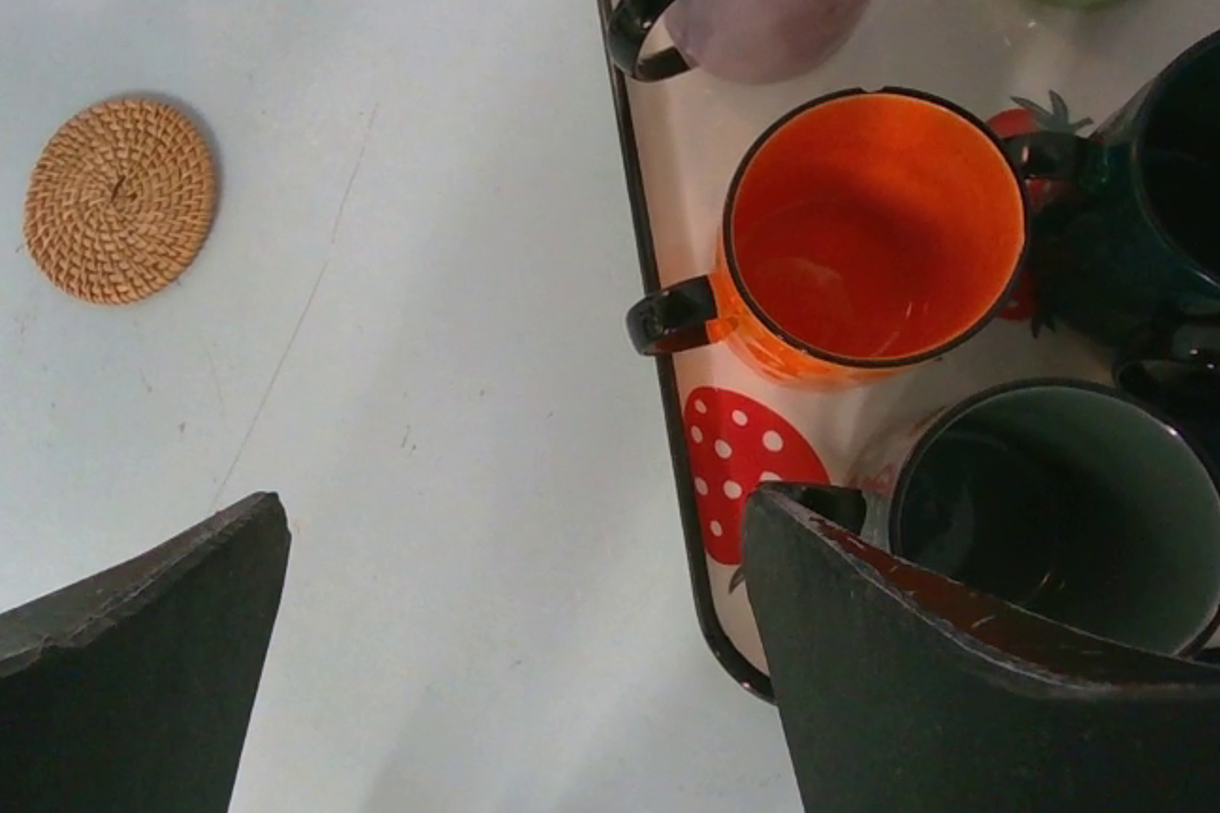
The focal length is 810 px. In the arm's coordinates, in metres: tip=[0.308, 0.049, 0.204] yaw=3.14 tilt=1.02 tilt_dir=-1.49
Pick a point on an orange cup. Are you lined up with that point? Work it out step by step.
Orange cup: at (859, 279)
Where the gripper would land, going straight down: (582, 514)
Gap right in the picture ≈ 0.112 m
Gap up in the picture ≈ 0.091 m
Picture right, in the arm's axes = (cos(yaw), sin(yaw)) = (cos(3.14), sin(3.14)) = (-1.000, 0.002)
Picture up, in the arm's axes = (-sin(yaw), cos(yaw)) = (-0.002, -1.000)
Move = gap right · picture right + gap up · picture up = 0.112 · (-1.000, 0.002) + 0.091 · (-0.002, -1.000) = (-0.112, -0.091) m
Goal = tip + move = (0.308, 0.049) + (-0.112, -0.091) = (0.196, -0.042) m
Length of the move = √((-0.112)² + (-0.091)²) = 0.144 m
Lined up (within 0.02 m)? 0.144 ≥ 0.02, so no
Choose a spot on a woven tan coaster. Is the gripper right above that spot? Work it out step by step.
Woven tan coaster: at (117, 223)
Where the gripper would land, going straight down: (582, 514)
Gap right in the picture ≈ -0.216 m
Gap up in the picture ≈ 0.137 m
Picture right, in the arm's axes = (cos(yaw), sin(yaw)) = (cos(3.14), sin(3.14)) = (-1.000, 0.002)
Picture up, in the arm's axes = (-sin(yaw), cos(yaw)) = (-0.002, -1.000)
Move = gap right · picture right + gap up · picture up = -0.216 · (-1.000, 0.002) + 0.137 · (-0.002, -1.000) = (0.216, -0.137) m
Goal = tip + move = (0.308, 0.049) + (0.216, -0.137) = (0.524, -0.088) m
Length of the move = √(0.216² + (-0.137)²) = 0.256 m
Lined up (within 0.02 m)? 0.256 ≥ 0.02, so no
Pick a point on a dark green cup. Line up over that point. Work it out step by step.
Dark green cup: at (1143, 264)
Where the gripper would land, going straight down: (582, 514)
Gap right in the picture ≈ 0.176 m
Gap up in the picture ≈ 0.072 m
Picture right, in the arm's axes = (cos(yaw), sin(yaw)) = (cos(3.14), sin(3.14)) = (-1.000, 0.002)
Picture up, in the arm's axes = (-sin(yaw), cos(yaw)) = (-0.002, -1.000)
Move = gap right · picture right + gap up · picture up = 0.176 · (-1.000, 0.002) + 0.072 · (-0.002, -1.000) = (-0.176, -0.072) m
Goal = tip + move = (0.308, 0.049) + (-0.176, -0.072) = (0.132, -0.023) m
Length of the move = √((-0.176)² + (-0.072)²) = 0.190 m
Lined up before the move (within 0.02 m)? 0.190 ≥ 0.02, so no
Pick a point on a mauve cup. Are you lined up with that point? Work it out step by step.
Mauve cup: at (759, 15)
Where the gripper would land, going straight down: (582, 514)
Gap right in the picture ≈ 0.070 m
Gap up in the picture ≈ 0.172 m
Picture right, in the arm's axes = (cos(yaw), sin(yaw)) = (cos(3.14), sin(3.14)) = (-1.000, 0.002)
Picture up, in the arm's axes = (-sin(yaw), cos(yaw)) = (-0.002, -1.000)
Move = gap right · picture right + gap up · picture up = 0.070 · (-1.000, 0.002) + 0.172 · (-0.002, -1.000) = (-0.070, -0.172) m
Goal = tip + move = (0.308, 0.049) + (-0.070, -0.172) = (0.238, -0.123) m
Length of the move = √((-0.070)² + (-0.172)²) = 0.186 m
Lined up (within 0.02 m)? 0.186 ≥ 0.02, so no
